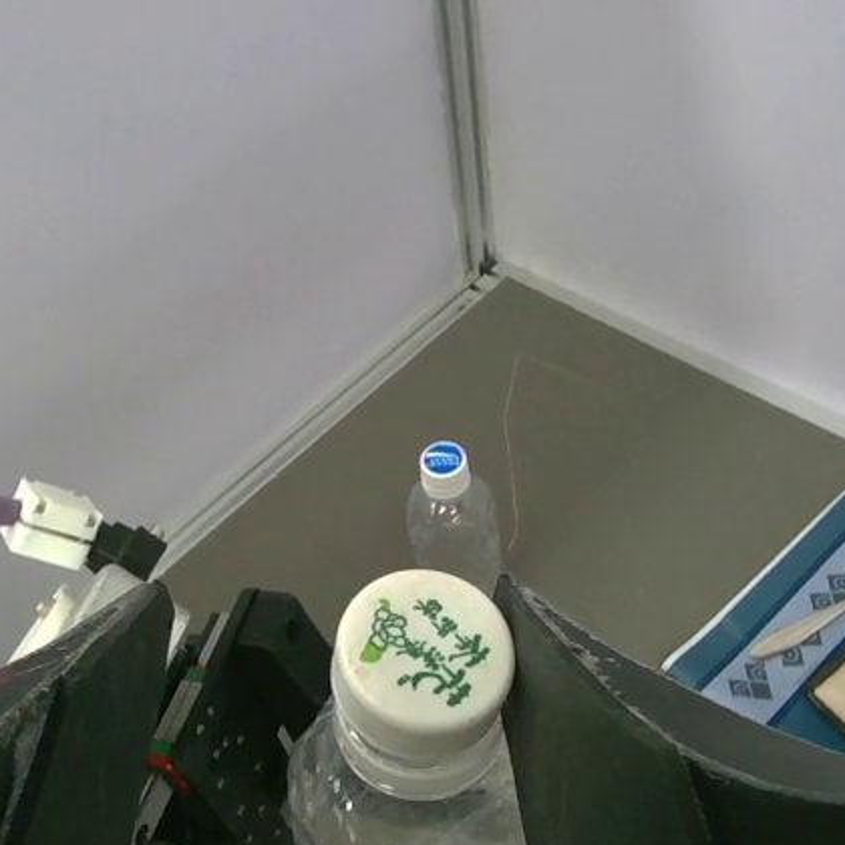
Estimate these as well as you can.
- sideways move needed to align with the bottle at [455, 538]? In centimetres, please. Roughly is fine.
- right 8 cm
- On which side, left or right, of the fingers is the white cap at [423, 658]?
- right
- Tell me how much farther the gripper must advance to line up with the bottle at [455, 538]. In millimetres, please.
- 239 mm
